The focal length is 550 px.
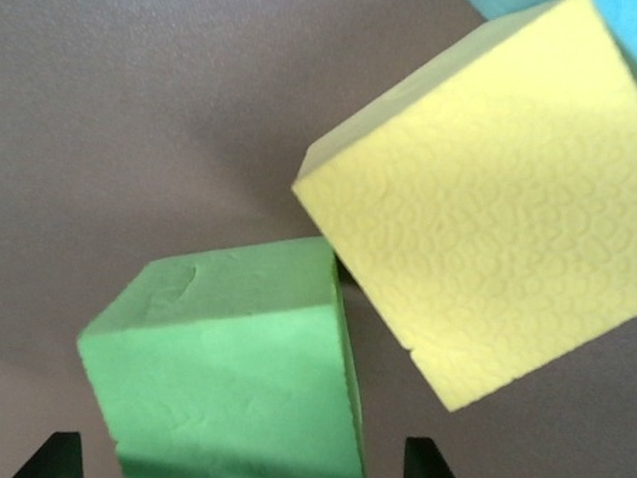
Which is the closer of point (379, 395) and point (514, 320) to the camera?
point (514, 320)

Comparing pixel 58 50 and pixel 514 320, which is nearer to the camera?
pixel 514 320

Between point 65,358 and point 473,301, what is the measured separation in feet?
0.485

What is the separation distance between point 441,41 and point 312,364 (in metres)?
0.098

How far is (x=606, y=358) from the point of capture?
18.4 centimetres

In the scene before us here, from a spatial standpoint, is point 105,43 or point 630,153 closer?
point 630,153

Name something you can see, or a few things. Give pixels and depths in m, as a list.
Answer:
- green block (232, 391): 0.121 m

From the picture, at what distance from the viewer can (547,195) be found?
104 millimetres

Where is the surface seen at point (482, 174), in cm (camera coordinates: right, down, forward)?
(3.0, -1.2, 10.4)

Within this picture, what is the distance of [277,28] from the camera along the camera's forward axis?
0.519ft

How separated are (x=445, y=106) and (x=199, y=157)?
0.090 m

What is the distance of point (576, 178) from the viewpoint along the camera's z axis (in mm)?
103

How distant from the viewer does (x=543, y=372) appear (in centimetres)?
18.6

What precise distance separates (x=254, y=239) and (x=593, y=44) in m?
0.108

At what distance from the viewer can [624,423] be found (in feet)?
0.623

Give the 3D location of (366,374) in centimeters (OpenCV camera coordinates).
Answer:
(1.6, 4.6, 18.8)

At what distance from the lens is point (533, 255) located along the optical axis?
10.8 cm

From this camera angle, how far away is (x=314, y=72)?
0.161 meters
